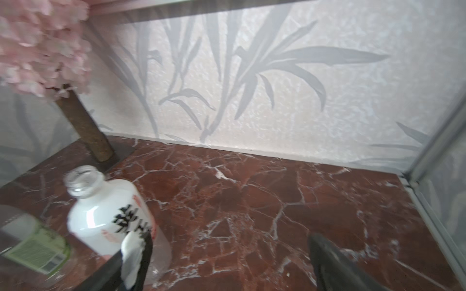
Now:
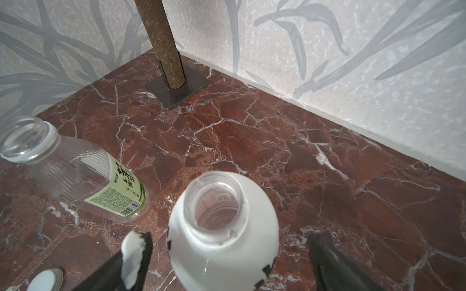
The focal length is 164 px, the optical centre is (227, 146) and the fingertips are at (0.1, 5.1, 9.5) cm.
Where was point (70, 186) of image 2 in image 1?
out of view
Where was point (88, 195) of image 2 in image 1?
[8, 249]
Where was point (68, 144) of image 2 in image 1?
out of view
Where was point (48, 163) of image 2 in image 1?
out of view
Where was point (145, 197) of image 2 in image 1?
[72, 254]
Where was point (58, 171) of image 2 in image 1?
out of view
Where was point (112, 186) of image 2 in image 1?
[33, 238]
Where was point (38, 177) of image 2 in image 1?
out of view
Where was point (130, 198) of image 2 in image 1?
[53, 250]
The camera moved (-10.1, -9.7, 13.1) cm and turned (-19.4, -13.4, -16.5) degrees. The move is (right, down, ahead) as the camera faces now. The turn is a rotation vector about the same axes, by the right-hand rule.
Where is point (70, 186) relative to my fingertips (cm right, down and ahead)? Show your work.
Match in image 1: out of view, so can't triangulate
Estimated depth ≈ 17.6 cm
Right of the camera ≈ -16.9 cm
Down from the camera ≈ 4.0 cm
From the fingertips = (right, down, depth) − fingertips = (-16.9, 4.0, 17.6) − (0.1, 5.1, 9.5) = (-17.0, -1.1, 8.1) cm
Between the fingers? no
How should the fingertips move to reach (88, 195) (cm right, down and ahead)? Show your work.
Match in image 1: (8, 249)
Lens distortion: small, but non-square pixels can throw off triangulation
Estimated depth ≈ 19.1 cm
Right of the camera ≈ -16.2 cm
Down from the camera ≈ 5.3 cm
From the fingertips = (right, down, depth) − fingertips = (-16.2, 5.3, 19.1) − (0.1, 5.1, 9.5) = (-16.3, 0.2, 9.6) cm
Between the fingers? no
